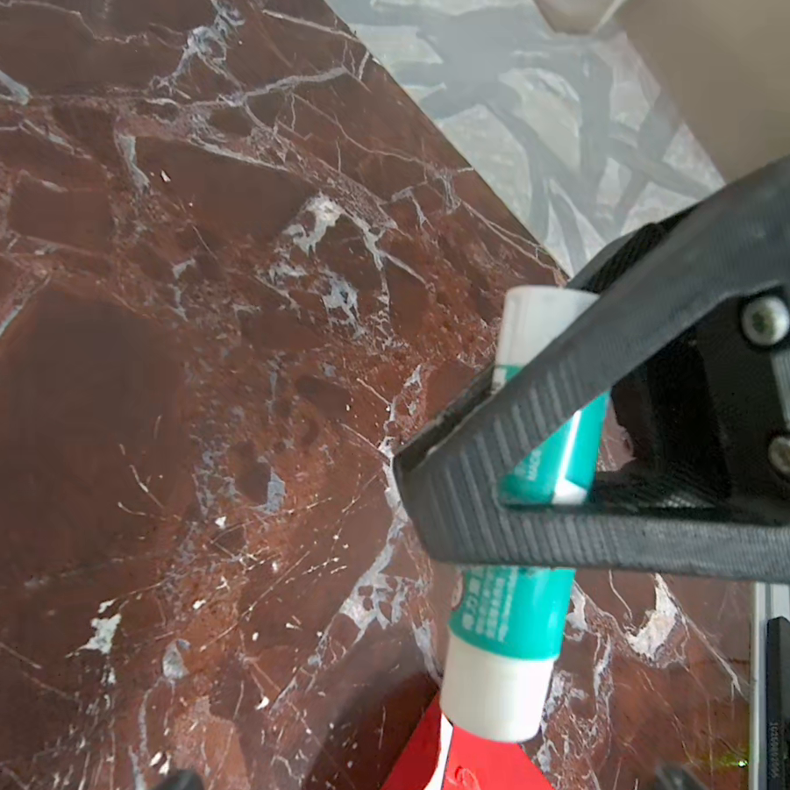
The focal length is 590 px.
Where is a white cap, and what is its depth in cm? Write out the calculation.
Position in the image: (496, 687)
Edges: (443, 678), (543, 706)
Size in pixels = sqrt((543 - 443)^2 + (706 - 678)^2) = 104 px
Actual size: about 2.0 cm
Distance from the camera = focal length * actual size / size in pixels = 590 * 2.0 / 104 = 11.3 cm
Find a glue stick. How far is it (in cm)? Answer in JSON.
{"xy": [514, 607], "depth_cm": 11.0}
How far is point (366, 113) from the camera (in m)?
0.403
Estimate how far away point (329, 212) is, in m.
0.333
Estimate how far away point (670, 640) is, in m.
0.349
